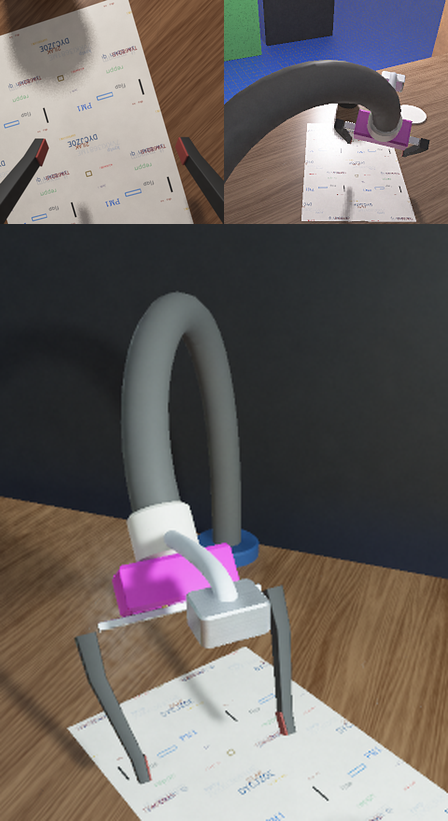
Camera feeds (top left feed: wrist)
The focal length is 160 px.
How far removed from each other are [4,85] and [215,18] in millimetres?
250

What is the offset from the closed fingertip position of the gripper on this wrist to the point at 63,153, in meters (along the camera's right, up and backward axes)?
(-0.056, -0.022, -0.051)

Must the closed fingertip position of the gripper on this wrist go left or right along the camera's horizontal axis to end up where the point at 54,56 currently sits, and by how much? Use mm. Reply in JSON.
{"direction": "left", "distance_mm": 66}

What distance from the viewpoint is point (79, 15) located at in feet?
0.590

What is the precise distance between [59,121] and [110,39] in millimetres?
111

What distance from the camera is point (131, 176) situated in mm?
180

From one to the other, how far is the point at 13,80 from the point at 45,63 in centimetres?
4.3

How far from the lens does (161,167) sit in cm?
17.9

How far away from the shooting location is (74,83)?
7.15 inches

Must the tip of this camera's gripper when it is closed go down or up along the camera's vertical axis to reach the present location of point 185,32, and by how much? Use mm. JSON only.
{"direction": "up", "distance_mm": 113}

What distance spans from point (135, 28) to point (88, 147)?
14.4 centimetres

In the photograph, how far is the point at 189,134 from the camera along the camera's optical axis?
177 millimetres

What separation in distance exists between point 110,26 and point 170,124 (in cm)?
13.0

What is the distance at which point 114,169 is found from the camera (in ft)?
0.595

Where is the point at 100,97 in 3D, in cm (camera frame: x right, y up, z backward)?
(-1.3, 1.6, -18.0)

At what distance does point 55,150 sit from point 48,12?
0.524 ft

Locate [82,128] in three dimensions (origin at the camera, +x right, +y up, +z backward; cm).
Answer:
(-3.4, -2.0, -18.2)

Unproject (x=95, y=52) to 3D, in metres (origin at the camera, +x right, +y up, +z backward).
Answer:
(-0.018, 0.068, -0.180)

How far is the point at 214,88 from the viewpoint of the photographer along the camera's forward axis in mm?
174

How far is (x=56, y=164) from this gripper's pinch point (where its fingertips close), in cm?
9.0

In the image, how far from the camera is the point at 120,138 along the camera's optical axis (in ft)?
0.591

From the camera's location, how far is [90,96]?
7.12 inches
